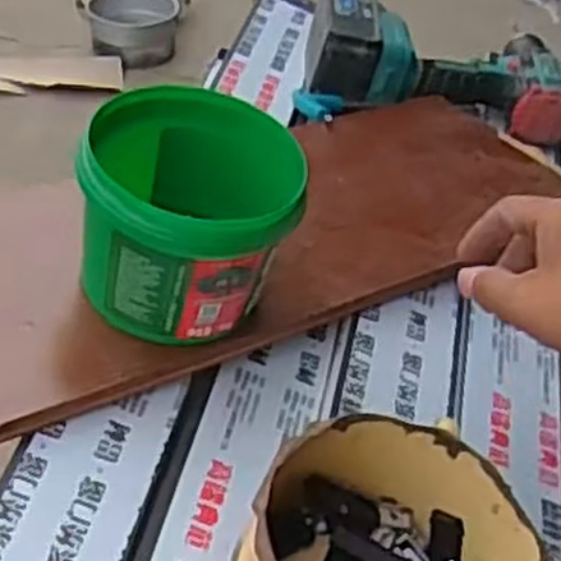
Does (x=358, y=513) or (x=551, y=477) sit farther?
(x=551, y=477)

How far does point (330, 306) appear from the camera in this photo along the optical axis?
0.64 m

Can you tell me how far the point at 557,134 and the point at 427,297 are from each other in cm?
27.0

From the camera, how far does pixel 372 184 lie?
72.8 cm

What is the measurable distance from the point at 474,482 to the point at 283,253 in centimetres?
21.8

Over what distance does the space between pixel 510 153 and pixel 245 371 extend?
13.69 inches

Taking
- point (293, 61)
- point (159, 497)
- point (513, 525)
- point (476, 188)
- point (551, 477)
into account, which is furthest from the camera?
point (293, 61)

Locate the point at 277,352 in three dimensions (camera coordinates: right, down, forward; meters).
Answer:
(-0.002, 0.049, 0.647)

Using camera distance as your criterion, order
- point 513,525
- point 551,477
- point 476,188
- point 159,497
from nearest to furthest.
point 513,525
point 159,497
point 551,477
point 476,188

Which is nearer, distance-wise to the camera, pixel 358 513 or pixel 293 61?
pixel 358 513

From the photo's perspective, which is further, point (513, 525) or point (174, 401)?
point (174, 401)

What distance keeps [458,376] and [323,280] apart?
4.44 inches

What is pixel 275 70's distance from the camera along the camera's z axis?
901 millimetres

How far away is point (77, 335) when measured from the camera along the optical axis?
59.3 cm

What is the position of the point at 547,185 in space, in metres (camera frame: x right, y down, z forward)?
(0.218, -0.077, 0.802)

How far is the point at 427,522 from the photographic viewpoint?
52.6 centimetres

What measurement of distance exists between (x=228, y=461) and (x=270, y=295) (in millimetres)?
117

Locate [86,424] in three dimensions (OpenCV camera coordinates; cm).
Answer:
(-11.2, 8.3, 54.2)

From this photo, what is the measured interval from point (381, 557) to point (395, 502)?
0.128 feet

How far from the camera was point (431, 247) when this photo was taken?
69.6cm

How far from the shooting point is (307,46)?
93.0 cm

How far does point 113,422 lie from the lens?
550 mm

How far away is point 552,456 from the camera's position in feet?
2.08
